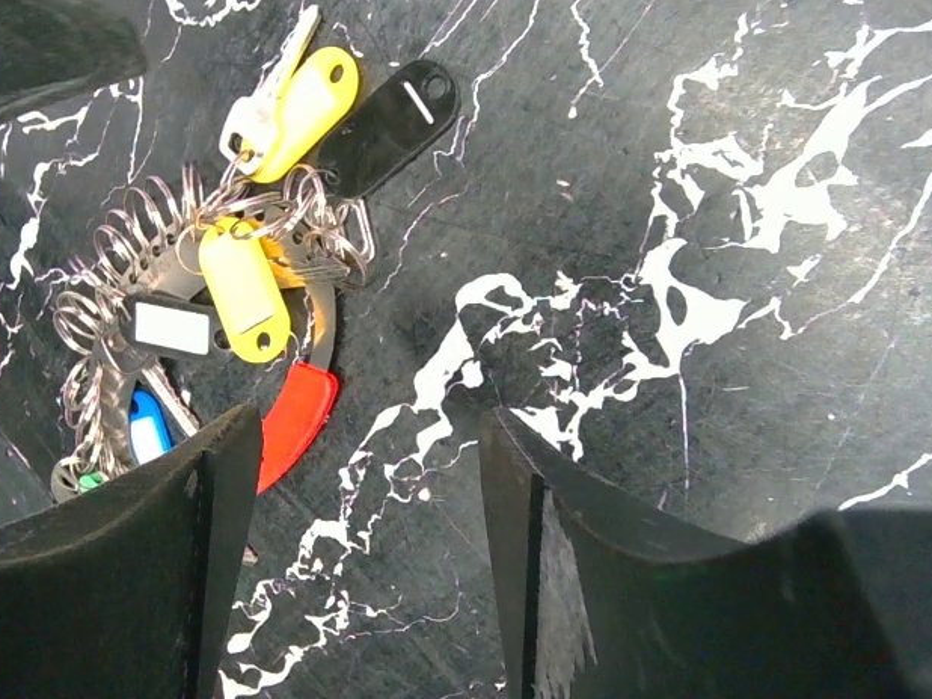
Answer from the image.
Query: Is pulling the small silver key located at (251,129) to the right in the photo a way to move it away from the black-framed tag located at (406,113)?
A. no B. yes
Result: A. no
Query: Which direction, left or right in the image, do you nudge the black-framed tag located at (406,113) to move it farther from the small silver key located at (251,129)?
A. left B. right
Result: B. right
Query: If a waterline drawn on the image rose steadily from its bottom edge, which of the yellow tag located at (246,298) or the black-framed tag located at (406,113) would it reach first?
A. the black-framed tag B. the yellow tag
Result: B. the yellow tag
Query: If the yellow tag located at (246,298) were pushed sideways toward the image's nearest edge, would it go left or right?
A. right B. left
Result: B. left
